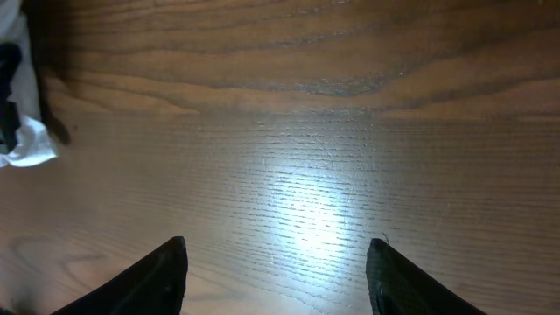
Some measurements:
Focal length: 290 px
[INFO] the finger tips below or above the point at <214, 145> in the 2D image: Below
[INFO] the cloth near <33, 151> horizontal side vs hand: Left
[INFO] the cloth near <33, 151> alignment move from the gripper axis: Left by 236 millimeters, down by 37 millimeters
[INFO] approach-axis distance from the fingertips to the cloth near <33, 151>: 174 millimeters
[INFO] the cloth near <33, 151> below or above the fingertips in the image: Above
